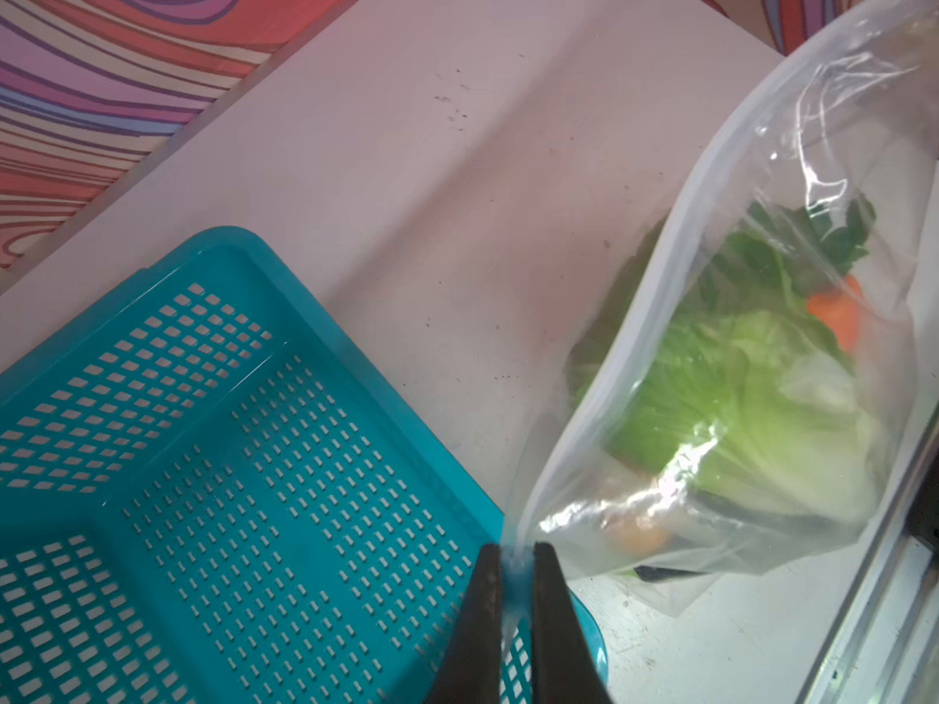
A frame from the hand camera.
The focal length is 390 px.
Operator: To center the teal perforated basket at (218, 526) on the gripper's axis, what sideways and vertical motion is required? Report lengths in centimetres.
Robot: 22.7 cm left, 16.8 cm down
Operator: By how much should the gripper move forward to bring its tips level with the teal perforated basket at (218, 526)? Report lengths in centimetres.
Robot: 15.6 cm
